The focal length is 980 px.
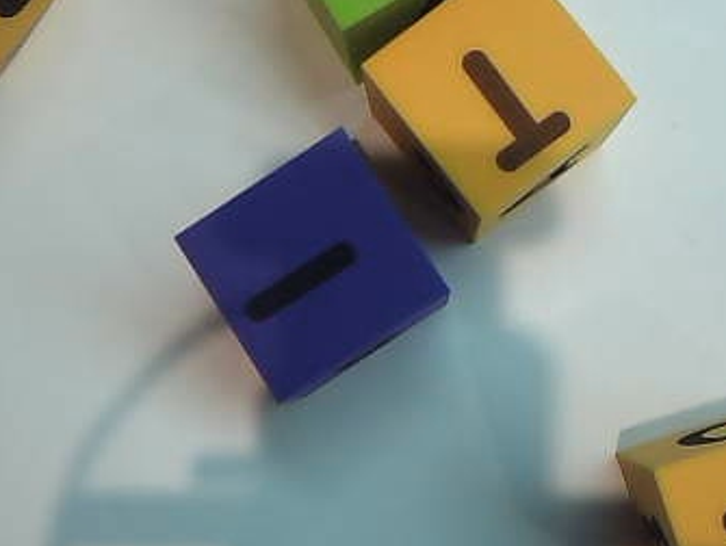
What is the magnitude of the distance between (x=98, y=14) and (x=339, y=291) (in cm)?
13.0

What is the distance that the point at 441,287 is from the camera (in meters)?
0.243

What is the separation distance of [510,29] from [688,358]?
0.111m

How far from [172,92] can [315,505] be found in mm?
132

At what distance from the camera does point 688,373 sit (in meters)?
0.287

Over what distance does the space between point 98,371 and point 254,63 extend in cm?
10.4

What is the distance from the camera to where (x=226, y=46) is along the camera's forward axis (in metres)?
0.304

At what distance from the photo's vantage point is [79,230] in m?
0.302

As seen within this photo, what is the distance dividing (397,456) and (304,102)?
11.0 cm

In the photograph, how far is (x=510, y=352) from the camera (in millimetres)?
291

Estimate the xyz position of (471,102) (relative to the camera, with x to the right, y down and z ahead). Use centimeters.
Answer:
(2.7, -4.3, 24.7)

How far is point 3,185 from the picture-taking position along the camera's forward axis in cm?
30.5

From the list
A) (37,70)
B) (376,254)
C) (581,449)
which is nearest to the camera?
(376,254)

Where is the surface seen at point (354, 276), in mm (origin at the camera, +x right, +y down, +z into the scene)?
(-2, 1, 245)

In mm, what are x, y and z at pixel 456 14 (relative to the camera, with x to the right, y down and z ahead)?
(24, -66, 250)

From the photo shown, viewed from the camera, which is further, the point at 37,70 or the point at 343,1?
the point at 37,70

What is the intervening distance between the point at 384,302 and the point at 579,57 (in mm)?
79

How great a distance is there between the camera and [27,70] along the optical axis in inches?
12.11

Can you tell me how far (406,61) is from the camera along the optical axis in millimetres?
249

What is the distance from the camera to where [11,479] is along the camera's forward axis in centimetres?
29.6

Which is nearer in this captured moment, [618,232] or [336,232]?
[336,232]

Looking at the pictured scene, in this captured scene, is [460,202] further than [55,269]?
No

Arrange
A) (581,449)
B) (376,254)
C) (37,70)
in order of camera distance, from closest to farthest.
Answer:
(376,254)
(581,449)
(37,70)
